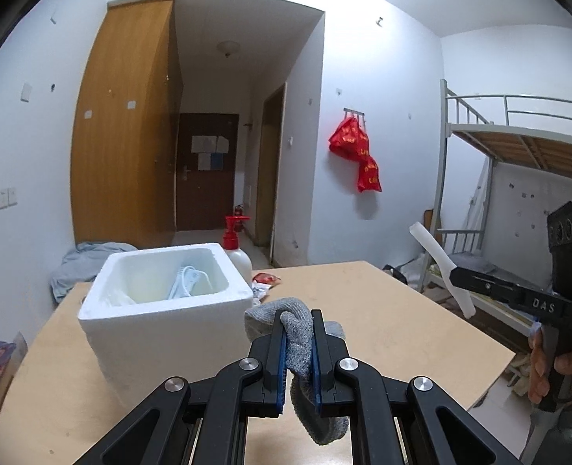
Tell me how far into the scene the red bags at (355,153) sits, measured from the camera.
[A] 6.95 metres
[B] 0.85 metres
[C] 1.72 metres
[D] 3.46 metres
[C] 1.72 metres
How far away from the viewer does the door at (208,153) sit?
[A] 7.64 metres
[B] 3.87 metres
[B] 3.87 metres
How far from the camera would you say the point at (94,182) is?
[A] 0.88 metres
[B] 1.30 metres
[B] 1.30 metres
which is nearer, the point at (437,69) or the point at (197,235)
[A] the point at (437,69)
[B] the point at (197,235)
[A] the point at (437,69)
In three-dimensional space, how far apart are the door at (208,153) and the red bags at (355,153)?
[A] 10.14 metres
[B] 5.44 metres
[C] 2.92 metres
[C] 2.92 metres
